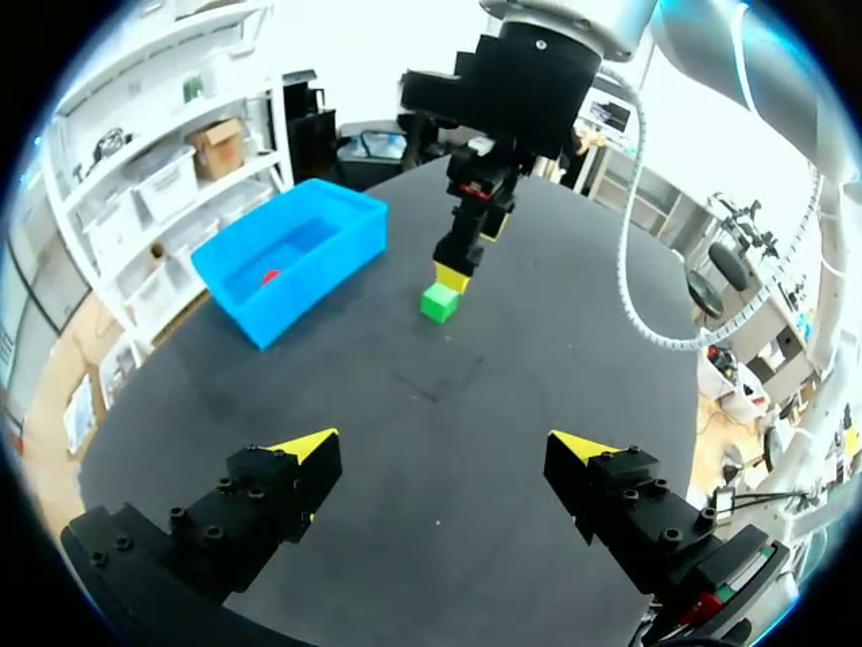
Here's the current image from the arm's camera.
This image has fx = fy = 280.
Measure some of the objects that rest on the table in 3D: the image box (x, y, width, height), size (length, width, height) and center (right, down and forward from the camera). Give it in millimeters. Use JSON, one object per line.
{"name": "green cube", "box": [420, 283, 39, 41], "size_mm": [34, 30, 28], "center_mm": [9, -21, 318]}

